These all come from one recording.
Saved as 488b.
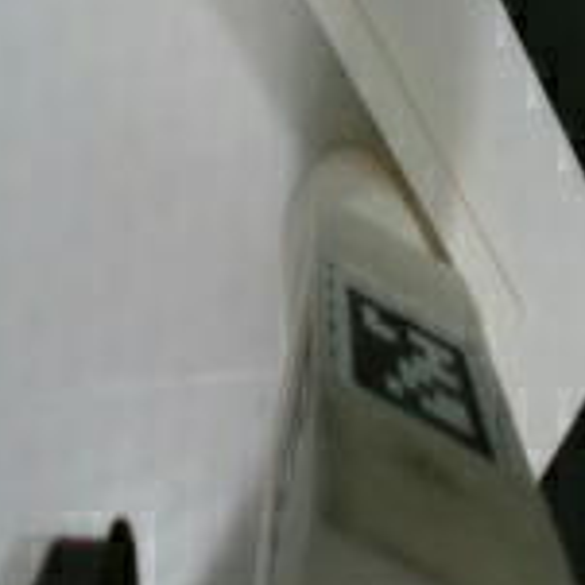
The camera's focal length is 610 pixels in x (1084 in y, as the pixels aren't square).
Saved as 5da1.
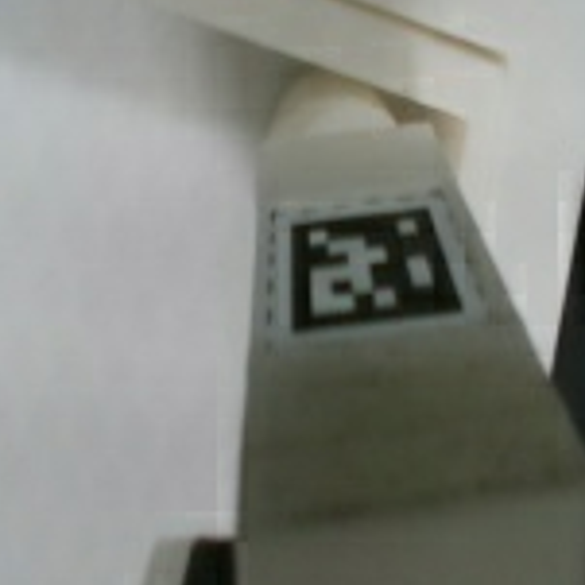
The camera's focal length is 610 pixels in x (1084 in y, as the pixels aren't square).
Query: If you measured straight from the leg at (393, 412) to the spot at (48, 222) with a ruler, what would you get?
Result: roughly 0.100 metres
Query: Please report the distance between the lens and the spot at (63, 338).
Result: roughly 0.142 metres
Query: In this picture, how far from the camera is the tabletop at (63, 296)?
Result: roughly 0.140 metres
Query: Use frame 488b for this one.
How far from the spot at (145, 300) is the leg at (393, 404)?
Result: roughly 0.087 metres
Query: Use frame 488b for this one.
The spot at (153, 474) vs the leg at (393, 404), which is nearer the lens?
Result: the leg at (393, 404)
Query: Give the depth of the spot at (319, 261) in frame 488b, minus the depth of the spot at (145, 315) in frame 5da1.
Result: -0.043 metres
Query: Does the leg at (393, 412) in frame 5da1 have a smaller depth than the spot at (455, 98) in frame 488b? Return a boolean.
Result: true
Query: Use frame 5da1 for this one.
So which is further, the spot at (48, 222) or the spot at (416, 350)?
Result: the spot at (48, 222)
